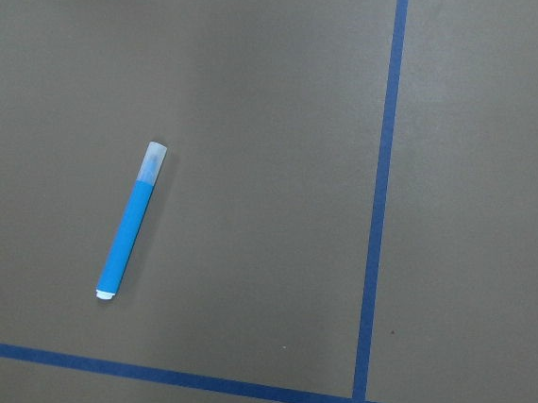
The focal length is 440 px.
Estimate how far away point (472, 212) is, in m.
0.359
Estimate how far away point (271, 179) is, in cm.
37.2
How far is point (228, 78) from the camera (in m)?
0.395
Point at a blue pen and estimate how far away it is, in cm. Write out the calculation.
Pixel: (108, 287)
Opposite edges: (103, 298), (159, 144)
Size in pixels = sqrt((159 - 103)^2 + (298 - 144)^2) = 164 px
Real size ≈ 13.3 cm
Distance from the camera = focal length * real size / size in pixels = 440 * 13.3 / 164 = 35.7 cm
